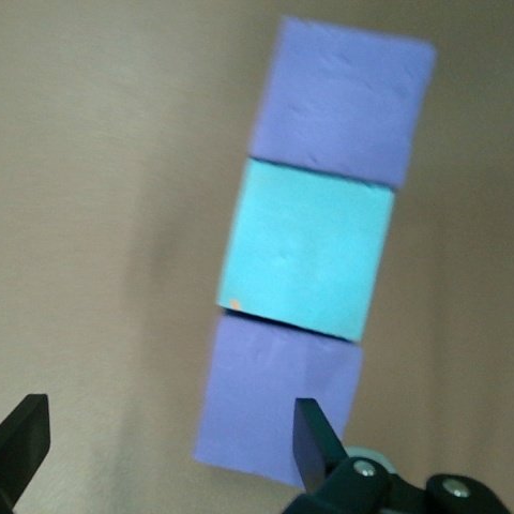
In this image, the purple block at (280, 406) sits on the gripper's right.
